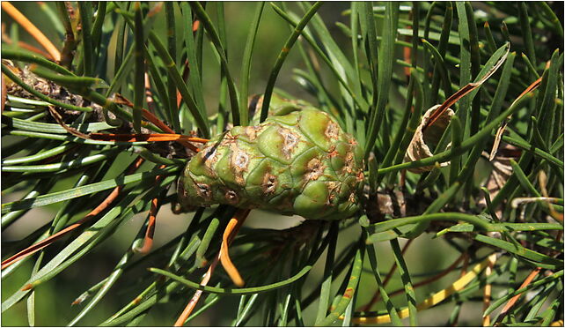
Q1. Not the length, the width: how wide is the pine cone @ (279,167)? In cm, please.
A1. 2.6 cm.

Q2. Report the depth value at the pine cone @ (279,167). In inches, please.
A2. 7.1 in.

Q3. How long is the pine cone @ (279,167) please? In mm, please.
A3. 40 mm.

